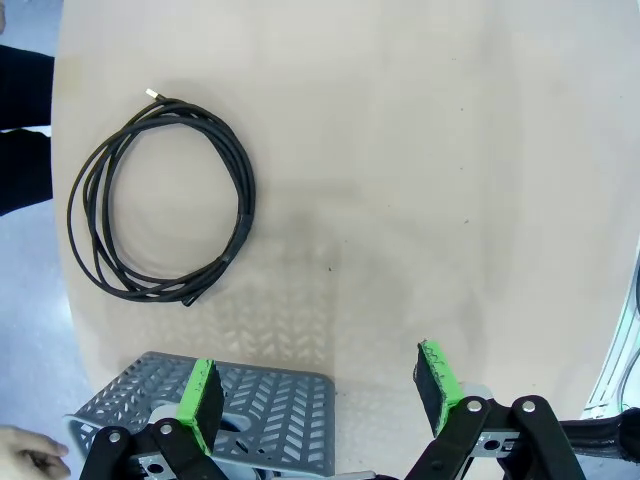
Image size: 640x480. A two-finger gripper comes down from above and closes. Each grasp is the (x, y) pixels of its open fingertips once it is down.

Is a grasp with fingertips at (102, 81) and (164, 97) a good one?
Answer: No

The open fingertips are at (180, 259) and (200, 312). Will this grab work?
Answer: Yes

